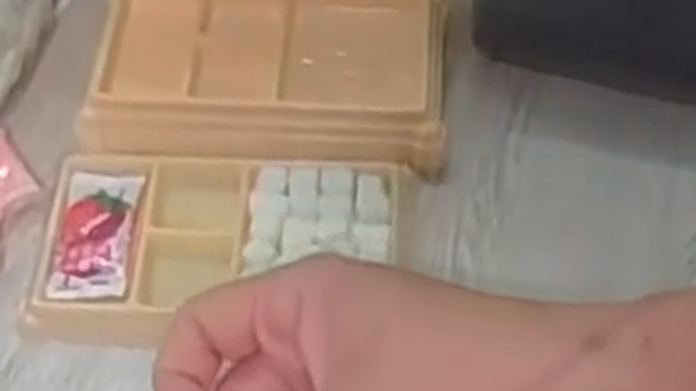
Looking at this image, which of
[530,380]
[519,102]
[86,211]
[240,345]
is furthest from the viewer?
[519,102]

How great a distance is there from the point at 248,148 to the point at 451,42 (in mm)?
103

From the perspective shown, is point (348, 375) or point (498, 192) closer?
point (348, 375)

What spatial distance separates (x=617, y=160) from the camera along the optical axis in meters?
0.47

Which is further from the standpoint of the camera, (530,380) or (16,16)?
(16,16)

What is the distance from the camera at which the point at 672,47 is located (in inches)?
17.89

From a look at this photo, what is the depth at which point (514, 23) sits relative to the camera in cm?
46.9

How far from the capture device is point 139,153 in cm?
46.2

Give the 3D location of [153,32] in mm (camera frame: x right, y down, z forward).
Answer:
(-80, -67, 494)

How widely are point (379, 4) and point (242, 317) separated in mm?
188

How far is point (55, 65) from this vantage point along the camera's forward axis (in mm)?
521

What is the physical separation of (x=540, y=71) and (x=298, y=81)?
0.328 ft

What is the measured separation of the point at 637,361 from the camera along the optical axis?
1.008 feet

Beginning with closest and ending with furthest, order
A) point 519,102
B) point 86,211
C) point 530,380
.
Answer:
point 530,380
point 86,211
point 519,102

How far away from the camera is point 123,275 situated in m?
0.43

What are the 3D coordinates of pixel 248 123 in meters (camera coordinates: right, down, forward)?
(-0.037, -0.027, 0.454)

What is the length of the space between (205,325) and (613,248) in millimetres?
176

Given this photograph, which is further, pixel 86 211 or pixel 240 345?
pixel 86 211

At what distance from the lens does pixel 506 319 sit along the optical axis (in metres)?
0.31

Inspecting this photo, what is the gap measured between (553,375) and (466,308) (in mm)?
29

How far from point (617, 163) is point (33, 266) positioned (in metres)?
0.22

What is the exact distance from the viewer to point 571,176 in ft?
1.51

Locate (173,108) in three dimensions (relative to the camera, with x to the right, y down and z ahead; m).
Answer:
(-0.066, -0.033, 0.455)
